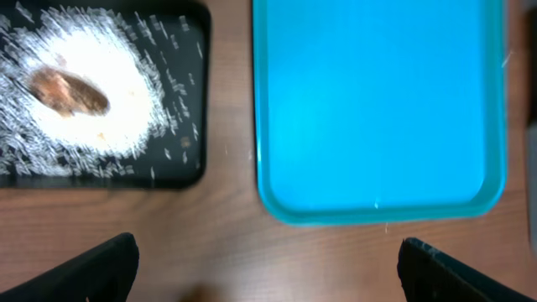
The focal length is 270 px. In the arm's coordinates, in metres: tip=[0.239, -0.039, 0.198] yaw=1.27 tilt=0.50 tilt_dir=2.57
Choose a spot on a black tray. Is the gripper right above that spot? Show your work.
Black tray: at (169, 168)
Where the gripper would land: (240, 187)
Gap right in the picture ≈ -0.075 m
Gap up in the picture ≈ 0.021 m
Picture right, in the arm's axes = (cos(yaw), sin(yaw)) = (cos(1.27), sin(1.27)) = (0.296, 0.955)
Picture up, in the arm's axes = (-sin(yaw), cos(yaw)) = (-0.955, 0.296)
Move = gap right · picture right + gap up · picture up = -0.075 · (0.296, 0.955) + 0.021 · (-0.955, 0.296) = (-0.042, -0.065) m
New position = tip + move = (0.239, -0.039) + (-0.042, -0.065) = (0.197, -0.104) m
Distance to move = √((-0.042)² + (-0.065)²) = 0.077 m
Lined up (within 0.02 m)? 0.077 ≥ 0.02, so no
